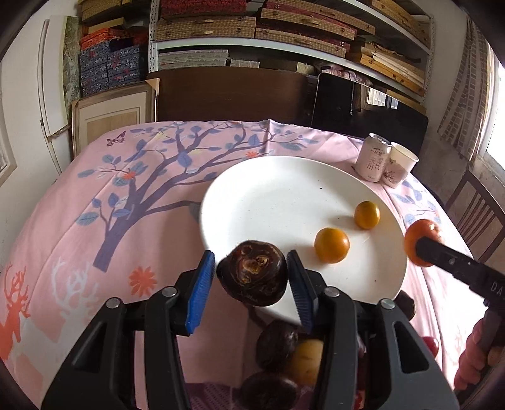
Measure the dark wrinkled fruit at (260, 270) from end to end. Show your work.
Real size ~ 3.9 cm
Edges: (232, 297), (281, 251)
Apparent size = sqrt((281 - 232)**2 + (297 - 251)**2) = 67 px
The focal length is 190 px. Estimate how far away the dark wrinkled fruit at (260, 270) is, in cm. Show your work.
Distance from the camera = focal length * real size / apparent size = 190 * 3.9 / 67 = 11.1 cm
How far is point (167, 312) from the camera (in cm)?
6.4
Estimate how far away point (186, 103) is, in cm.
91.2
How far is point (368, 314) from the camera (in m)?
0.064
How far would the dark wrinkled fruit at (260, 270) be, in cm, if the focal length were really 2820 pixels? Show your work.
Distance from the camera = focal length * real size / apparent size = 2820 * 3.9 / 67 = 164.1 cm
